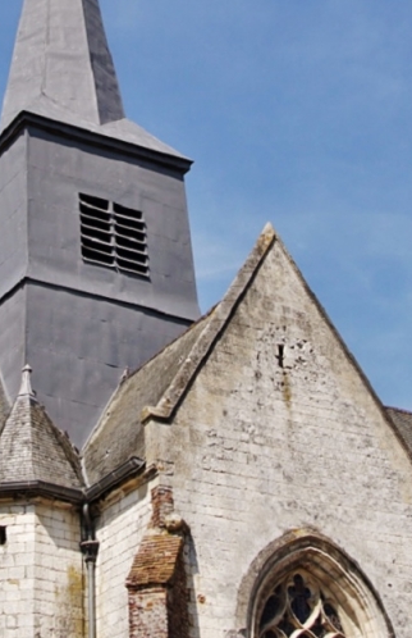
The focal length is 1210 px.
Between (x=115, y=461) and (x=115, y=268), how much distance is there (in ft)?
17.9

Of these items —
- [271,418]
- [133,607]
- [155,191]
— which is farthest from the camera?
[155,191]

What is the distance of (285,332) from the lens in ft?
55.1

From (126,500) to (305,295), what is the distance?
13.7 feet

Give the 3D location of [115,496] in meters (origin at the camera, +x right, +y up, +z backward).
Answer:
(-1.14, -2.23, -15.27)

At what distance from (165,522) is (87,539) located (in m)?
1.67

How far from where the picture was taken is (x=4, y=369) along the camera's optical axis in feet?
63.1

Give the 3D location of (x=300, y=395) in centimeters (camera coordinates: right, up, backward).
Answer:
(126, -102, -1647)

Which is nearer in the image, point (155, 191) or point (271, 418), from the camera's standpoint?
point (271, 418)

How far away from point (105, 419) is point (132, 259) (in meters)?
3.77

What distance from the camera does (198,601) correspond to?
1427 centimetres

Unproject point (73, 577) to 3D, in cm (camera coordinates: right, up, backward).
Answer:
(-166, -321, -1514)

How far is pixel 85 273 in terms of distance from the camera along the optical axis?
20.0 m

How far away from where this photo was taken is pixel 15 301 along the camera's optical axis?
1935 centimetres

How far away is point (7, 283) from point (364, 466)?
6764 millimetres

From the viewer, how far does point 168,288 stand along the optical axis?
831 inches

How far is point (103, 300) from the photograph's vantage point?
65.2ft

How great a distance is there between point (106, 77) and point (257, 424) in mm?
10300

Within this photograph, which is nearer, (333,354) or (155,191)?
(333,354)

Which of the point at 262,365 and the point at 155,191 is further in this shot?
the point at 155,191

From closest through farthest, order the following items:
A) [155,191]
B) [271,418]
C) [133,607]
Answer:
1. [133,607]
2. [271,418]
3. [155,191]

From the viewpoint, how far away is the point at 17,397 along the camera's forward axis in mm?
17109

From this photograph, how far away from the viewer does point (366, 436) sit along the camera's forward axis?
1695 cm
